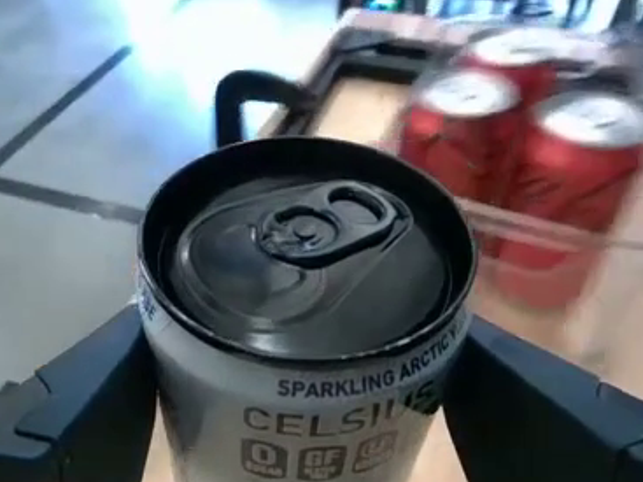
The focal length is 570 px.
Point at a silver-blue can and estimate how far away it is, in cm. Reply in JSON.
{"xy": [300, 353], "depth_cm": 7.9}
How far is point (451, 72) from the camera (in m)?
0.350
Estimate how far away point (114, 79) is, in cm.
243.8
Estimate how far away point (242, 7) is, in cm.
297.2
